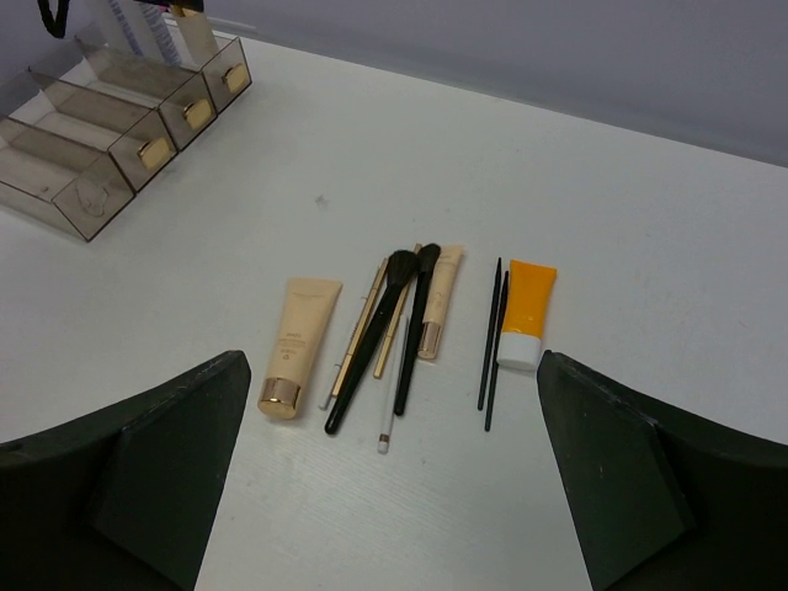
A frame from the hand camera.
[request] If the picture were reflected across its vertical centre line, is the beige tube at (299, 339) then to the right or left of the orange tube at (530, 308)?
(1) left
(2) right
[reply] 2
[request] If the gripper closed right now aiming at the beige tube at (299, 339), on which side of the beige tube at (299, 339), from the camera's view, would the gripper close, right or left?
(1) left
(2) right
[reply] 2
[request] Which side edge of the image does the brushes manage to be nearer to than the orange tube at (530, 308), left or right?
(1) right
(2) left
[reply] 2
